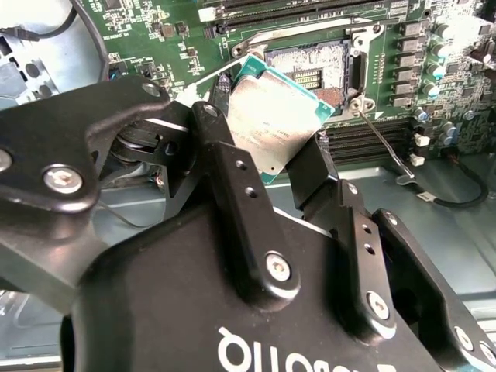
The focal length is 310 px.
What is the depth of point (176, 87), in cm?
22.7
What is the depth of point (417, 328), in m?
0.097
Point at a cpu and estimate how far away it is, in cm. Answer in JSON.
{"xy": [271, 128], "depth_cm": 14.7}
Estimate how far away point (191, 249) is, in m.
0.071
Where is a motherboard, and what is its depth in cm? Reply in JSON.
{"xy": [156, 32], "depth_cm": 20.2}
